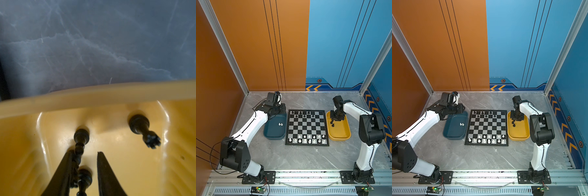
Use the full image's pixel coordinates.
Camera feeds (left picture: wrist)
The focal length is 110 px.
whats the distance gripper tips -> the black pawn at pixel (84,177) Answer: My estimate: 0.04 metres.
